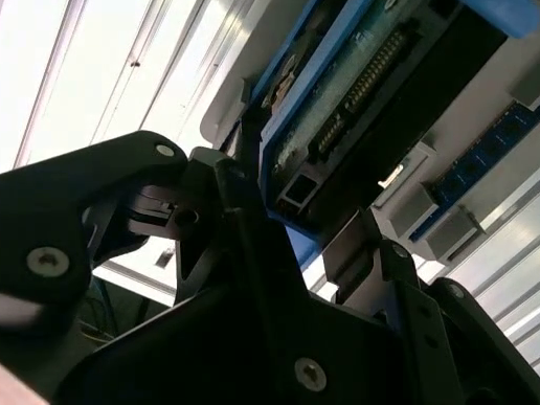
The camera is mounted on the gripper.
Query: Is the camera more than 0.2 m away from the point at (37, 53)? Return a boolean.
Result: True
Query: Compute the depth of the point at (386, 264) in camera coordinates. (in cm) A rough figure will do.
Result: 12 cm.
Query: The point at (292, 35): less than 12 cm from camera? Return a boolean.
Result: False
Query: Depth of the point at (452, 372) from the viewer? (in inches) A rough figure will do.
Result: 3 in.
